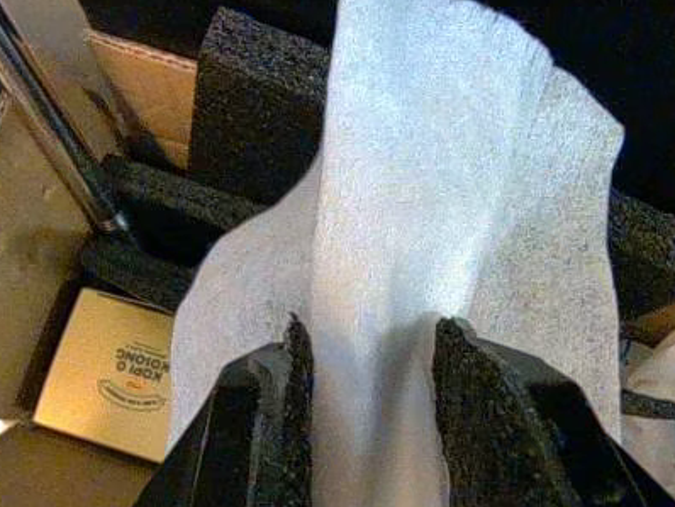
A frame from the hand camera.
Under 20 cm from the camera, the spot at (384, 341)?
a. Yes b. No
a.
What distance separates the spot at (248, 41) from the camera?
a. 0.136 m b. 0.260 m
b.
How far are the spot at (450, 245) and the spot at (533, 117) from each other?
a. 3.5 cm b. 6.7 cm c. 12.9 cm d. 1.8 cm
a.
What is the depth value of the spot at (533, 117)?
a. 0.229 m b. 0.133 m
b.
